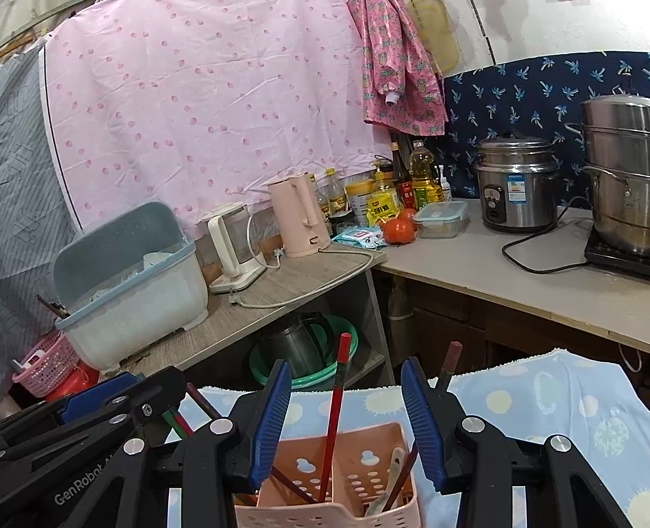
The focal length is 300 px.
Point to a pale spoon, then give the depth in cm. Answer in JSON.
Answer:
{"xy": [395, 463], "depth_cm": 21.4}

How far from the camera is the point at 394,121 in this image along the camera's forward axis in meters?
1.08

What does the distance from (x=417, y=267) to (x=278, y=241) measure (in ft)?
1.69

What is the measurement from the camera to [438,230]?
84.5 centimetres

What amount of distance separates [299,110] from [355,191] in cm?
36.8

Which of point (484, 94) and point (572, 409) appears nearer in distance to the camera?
point (572, 409)

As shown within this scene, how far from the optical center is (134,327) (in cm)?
59.4

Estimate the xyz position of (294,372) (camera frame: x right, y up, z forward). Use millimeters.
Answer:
(-92, -321, 867)

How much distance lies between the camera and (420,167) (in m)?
0.99

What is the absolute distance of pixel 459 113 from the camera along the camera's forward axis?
3.300 ft

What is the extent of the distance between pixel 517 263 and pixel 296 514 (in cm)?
64.3

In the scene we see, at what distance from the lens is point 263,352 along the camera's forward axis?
2.976 feet

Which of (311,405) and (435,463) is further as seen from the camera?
(311,405)

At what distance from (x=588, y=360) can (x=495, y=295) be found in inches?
9.42

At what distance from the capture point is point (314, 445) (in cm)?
22.0

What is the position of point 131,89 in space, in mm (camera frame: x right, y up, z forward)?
(-590, 540, 671)

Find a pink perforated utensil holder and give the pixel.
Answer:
[332, 498]

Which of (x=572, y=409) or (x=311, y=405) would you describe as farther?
(x=311, y=405)

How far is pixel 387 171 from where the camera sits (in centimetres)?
116.4
